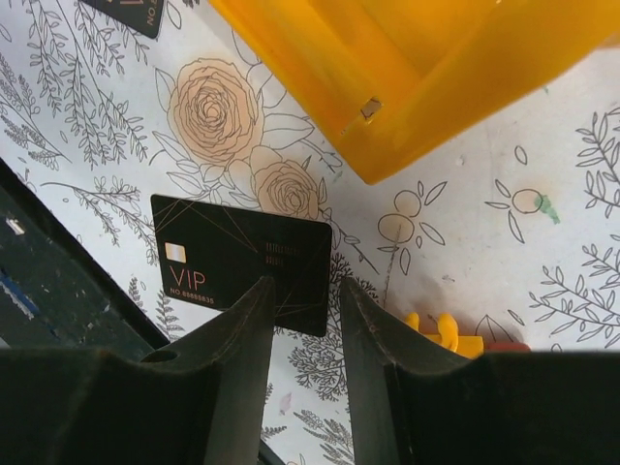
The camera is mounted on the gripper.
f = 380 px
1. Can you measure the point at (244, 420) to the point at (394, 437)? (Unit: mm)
37 millimetres.
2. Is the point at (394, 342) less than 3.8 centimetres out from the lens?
No.
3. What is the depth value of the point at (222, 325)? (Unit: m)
0.095 metres.
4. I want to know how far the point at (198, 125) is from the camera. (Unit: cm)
14.8 centimetres.
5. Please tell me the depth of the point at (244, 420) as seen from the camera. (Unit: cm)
8.4 centimetres.
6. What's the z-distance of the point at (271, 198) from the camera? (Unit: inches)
5.9 inches.
